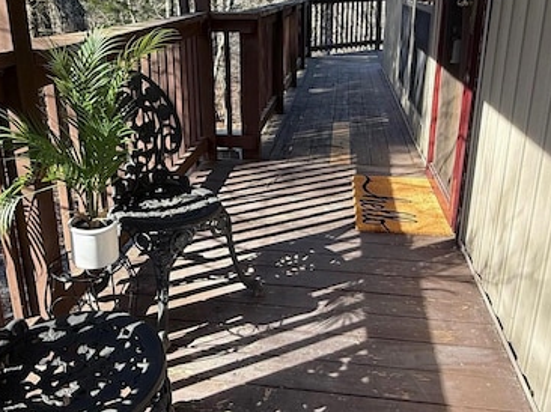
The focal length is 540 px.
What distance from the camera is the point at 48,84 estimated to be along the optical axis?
1.98 metres

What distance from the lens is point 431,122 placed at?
4009 millimetres

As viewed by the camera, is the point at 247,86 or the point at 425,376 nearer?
the point at 425,376

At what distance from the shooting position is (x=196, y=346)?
213 cm

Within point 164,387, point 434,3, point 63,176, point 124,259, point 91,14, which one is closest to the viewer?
point 164,387

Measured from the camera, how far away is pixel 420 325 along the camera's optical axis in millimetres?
2251

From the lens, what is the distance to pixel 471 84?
273 centimetres

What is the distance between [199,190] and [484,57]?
1.47 meters

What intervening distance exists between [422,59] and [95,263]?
12.2ft

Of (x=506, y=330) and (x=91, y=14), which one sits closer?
(x=506, y=330)

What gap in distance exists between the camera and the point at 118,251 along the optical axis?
6.26ft

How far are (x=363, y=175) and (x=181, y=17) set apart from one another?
5.59ft

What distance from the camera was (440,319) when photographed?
2294mm

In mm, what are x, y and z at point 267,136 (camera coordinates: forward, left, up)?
(5000, 81, 653)

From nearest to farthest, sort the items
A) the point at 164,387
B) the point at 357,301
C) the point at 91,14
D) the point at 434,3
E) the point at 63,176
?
the point at 164,387
the point at 63,176
the point at 357,301
the point at 434,3
the point at 91,14

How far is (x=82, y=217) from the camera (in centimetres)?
185

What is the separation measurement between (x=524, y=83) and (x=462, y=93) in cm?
91

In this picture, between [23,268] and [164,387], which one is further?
[23,268]

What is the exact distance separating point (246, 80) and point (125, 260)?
244cm

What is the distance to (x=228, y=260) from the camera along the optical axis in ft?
9.10

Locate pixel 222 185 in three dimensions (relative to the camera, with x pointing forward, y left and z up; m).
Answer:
(3.81, 0.38, 0.15)

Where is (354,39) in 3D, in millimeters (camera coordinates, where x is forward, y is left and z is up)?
(11837, -1728, 3672)

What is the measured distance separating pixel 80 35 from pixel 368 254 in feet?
5.63
